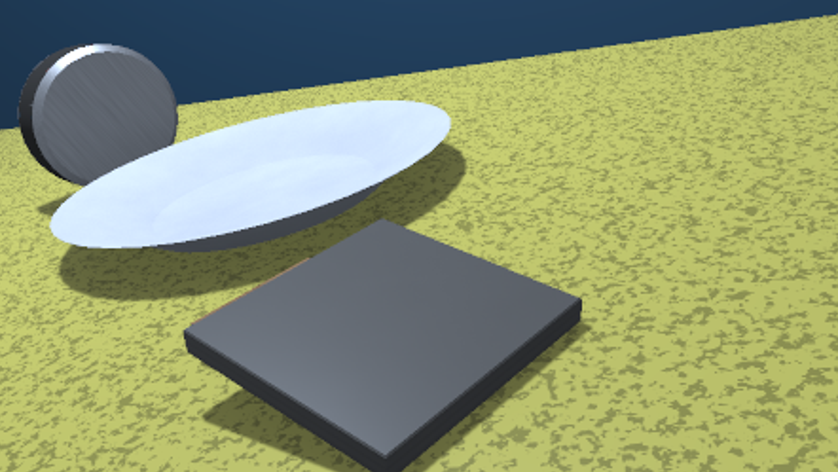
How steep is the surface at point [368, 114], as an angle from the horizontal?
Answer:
24 degrees
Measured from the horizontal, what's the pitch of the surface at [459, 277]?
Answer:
12 degrees
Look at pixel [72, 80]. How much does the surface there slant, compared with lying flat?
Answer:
90 degrees
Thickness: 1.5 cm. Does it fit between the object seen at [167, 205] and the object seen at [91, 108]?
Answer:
yes
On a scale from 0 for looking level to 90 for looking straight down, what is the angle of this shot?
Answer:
21 degrees
